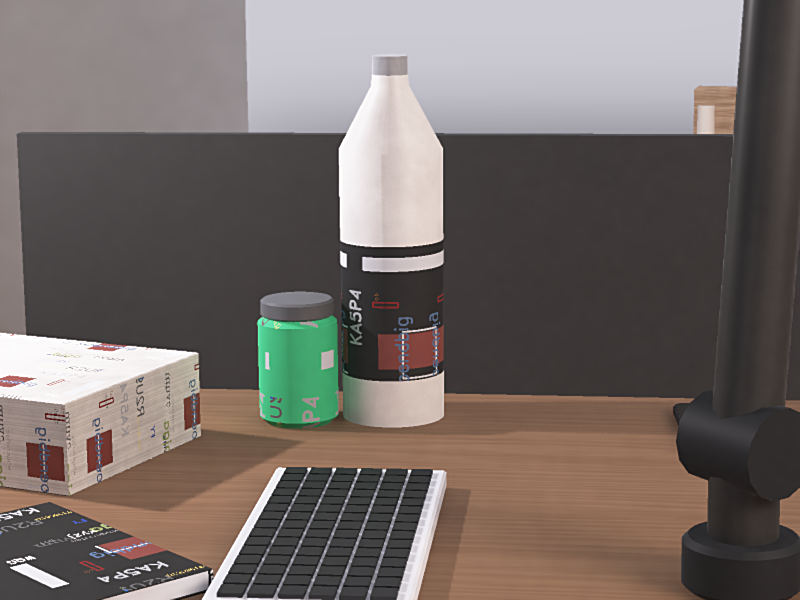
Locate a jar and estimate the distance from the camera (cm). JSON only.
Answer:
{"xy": [298, 360], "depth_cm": 163.1}

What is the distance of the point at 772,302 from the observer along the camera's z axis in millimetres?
1193

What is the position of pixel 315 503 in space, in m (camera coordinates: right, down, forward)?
(-0.060, 0.144, 1.378)

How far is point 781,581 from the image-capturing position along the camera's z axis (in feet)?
3.971

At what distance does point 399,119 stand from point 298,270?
51.4 cm

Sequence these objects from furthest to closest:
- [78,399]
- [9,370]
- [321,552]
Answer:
[9,370] > [78,399] > [321,552]

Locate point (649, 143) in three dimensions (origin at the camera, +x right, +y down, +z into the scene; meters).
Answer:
(0.261, -0.164, 2.031)

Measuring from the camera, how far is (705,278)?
6.730 ft

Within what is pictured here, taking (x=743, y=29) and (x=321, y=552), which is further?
(x=321, y=552)

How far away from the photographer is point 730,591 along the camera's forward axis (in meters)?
1.209

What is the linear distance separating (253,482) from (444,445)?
18.0cm

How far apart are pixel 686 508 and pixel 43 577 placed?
472mm

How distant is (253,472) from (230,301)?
0.620 metres

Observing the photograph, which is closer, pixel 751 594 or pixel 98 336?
pixel 751 594

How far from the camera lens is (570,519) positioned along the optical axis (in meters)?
1.391

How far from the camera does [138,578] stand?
122.9 cm

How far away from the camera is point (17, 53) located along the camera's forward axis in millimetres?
5200

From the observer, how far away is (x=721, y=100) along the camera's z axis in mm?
3110
